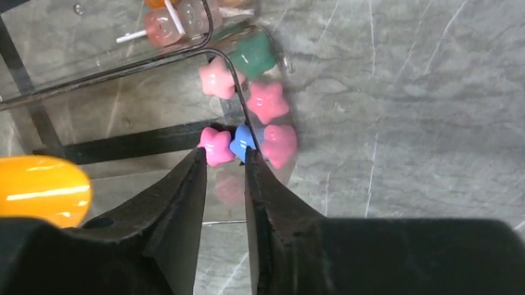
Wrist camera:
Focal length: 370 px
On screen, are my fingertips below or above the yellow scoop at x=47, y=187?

above

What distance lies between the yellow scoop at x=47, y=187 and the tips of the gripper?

roughly 11.5 cm

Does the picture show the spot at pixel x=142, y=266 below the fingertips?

yes

